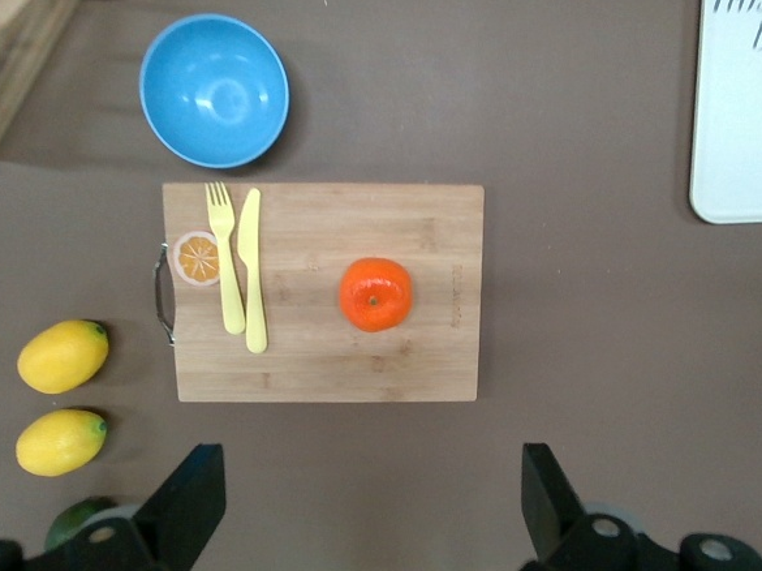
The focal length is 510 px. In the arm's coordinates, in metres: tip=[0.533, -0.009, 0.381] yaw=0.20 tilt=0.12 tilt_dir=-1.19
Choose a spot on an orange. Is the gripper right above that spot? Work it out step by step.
Orange: pixel (374, 287)
Going straight down, the gripper lands at: (389, 251)
Error right in the image: about -0.013 m
Error up in the image: about -0.025 m
Image right, in the arm's axes = (cos(yaw), sin(yaw)) = (cos(0.20), sin(0.20)) = (0.980, 0.199)
Image up, in the arm's axes = (-sin(yaw), cos(yaw)) = (-0.199, 0.980)
Move = error right * image right + error up * image up = -0.013 * (0.980, 0.199) + (-0.025) * (-0.199, 0.980) = (-0.008, -0.027) m
Goal = tip + move = (0.533, -0.009) + (-0.008, -0.027) = (0.525, -0.036) m
Distance to move = sqrt((-0.008)^2 + (-0.027)^2) = 0.028 m
Lined up (within 0.02 m)? 0.028 >= 0.02, so no
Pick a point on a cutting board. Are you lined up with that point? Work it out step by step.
Cutting board: pixel (317, 226)
Going straight down, the gripper lands at: (389, 251)
Error right in the image: about -0.074 m
Error up in the image: about 0.027 m
Image right, in the arm's axes = (cos(yaw), sin(yaw)) = (cos(0.20), sin(0.20)) = (0.980, 0.199)
Image up, in the arm's axes = (-sin(yaw), cos(yaw)) = (-0.199, 0.980)
Move = error right * image right + error up * image up = -0.074 * (0.980, 0.199) + 0.027 * (-0.199, 0.980) = (-0.078, 0.012) m
Goal = tip + move = (0.533, -0.009) + (-0.078, 0.012) = (0.455, 0.003) m
Distance to move = sqrt((-0.078)^2 + 0.012^2) = 0.079 m
Lined up (within 0.02 m)? 0.079 >= 0.02, so no
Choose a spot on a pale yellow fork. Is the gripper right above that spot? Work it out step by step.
Pale yellow fork: pixel (222, 213)
Going straight down, the gripper lands at: (389, 251)
Error right in the image: about -0.170 m
Error up in the image: about 0.044 m
Image right, in the arm's axes = (cos(yaw), sin(yaw)) = (cos(0.20), sin(0.20)) = (0.980, 0.199)
Image up, in the arm's axes = (-sin(yaw), cos(yaw)) = (-0.199, 0.980)
Move = error right * image right + error up * image up = -0.170 * (0.980, 0.199) + 0.044 * (-0.199, 0.980) = (-0.175, 0.009) m
Goal = tip + move = (0.533, -0.009) + (-0.175, 0.009) = (0.358, 0.000) m
Distance to move = sqrt((-0.175)^2 + 0.009^2) = 0.175 m
Lined up (within 0.02 m)? 0.175 >= 0.02, so no
